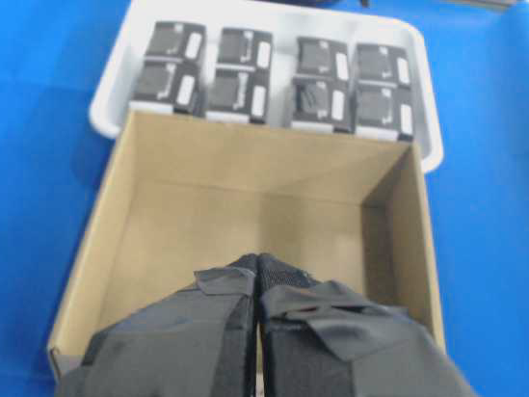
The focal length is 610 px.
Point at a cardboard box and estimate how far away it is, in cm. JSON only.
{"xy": [198, 193], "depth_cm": 49.7}
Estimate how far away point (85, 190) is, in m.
0.490
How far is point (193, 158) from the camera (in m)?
0.479
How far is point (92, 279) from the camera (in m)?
0.383
